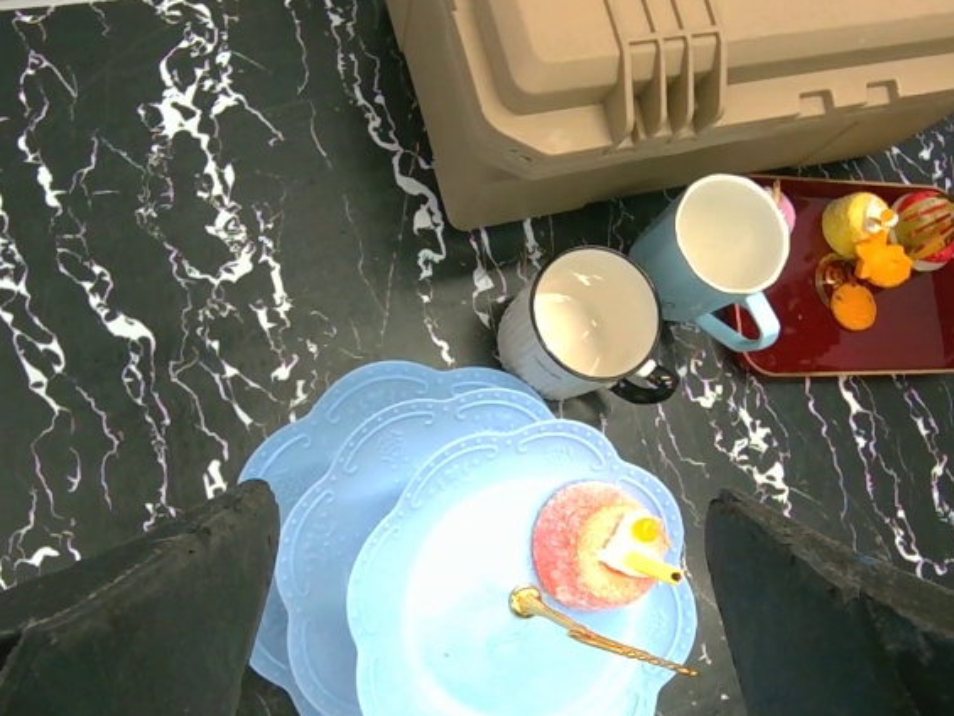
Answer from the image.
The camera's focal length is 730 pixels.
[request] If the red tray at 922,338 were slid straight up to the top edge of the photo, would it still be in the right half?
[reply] yes
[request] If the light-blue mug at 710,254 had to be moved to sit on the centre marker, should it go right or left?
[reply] left
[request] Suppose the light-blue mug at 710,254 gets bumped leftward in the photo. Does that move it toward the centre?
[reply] yes
